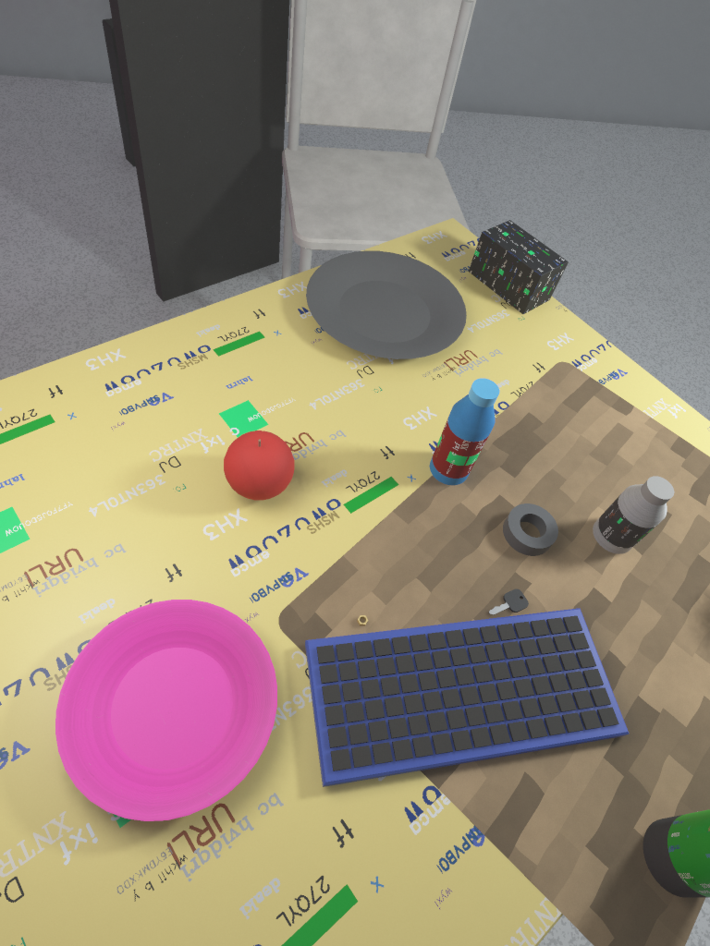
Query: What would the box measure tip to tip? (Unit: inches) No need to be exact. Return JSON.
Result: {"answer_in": 6}
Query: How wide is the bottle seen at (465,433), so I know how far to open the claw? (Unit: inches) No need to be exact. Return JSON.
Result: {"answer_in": 2}
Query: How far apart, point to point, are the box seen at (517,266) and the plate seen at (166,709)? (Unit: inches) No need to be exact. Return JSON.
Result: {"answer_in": 30}
